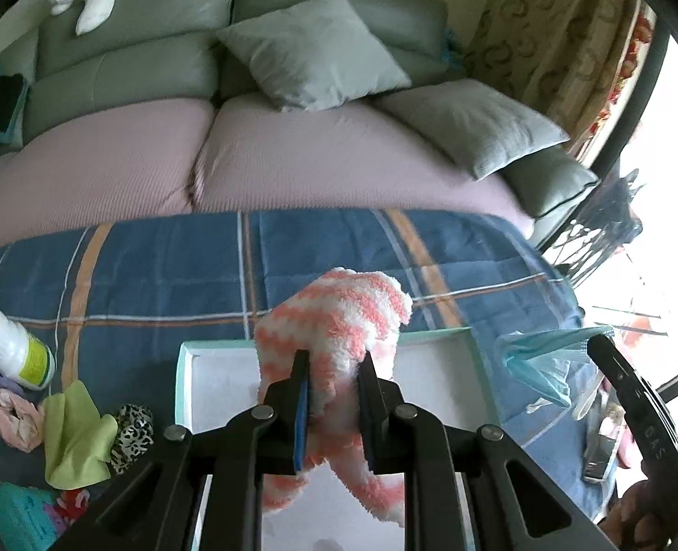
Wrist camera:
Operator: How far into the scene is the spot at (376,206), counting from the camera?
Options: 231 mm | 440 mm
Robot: 440 mm
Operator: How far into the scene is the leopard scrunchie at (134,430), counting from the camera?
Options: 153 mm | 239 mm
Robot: 153 mm
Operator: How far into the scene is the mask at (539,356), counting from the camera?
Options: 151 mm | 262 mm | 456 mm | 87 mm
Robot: 151 mm
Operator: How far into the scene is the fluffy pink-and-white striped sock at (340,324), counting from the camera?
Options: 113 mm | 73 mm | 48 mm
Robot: 113 mm
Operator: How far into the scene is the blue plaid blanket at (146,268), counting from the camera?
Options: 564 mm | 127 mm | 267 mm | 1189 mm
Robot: 267 mm
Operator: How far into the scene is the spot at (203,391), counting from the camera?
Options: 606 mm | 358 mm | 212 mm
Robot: 212 mm
